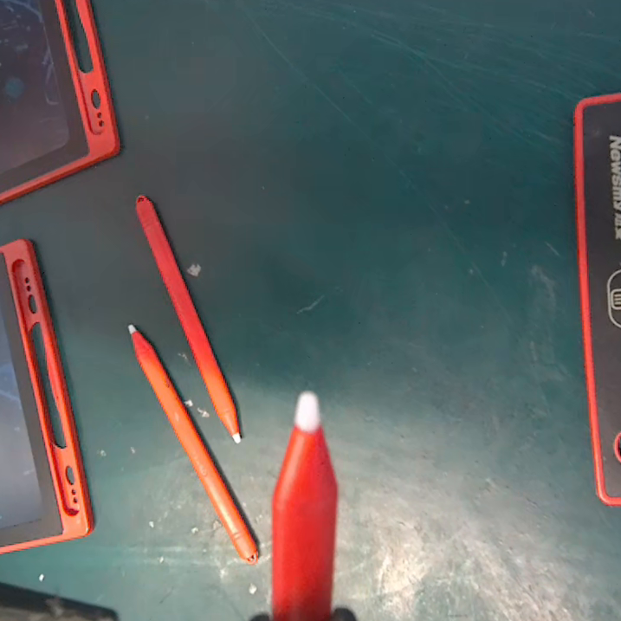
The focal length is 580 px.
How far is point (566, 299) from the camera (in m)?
0.23
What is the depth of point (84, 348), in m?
0.29
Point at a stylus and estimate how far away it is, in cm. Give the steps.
Location: (175, 410)
Endpoints: (130, 326), (255, 562)
Span in pixels = √((255 − 130)² + (562 − 326)²) = 267 px
True span ≈ 11.8 cm
Distance from the camera = focal length × true span / span in pixels = 580 × 11.8 / 267 = 25.6 cm
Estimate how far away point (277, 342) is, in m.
0.26
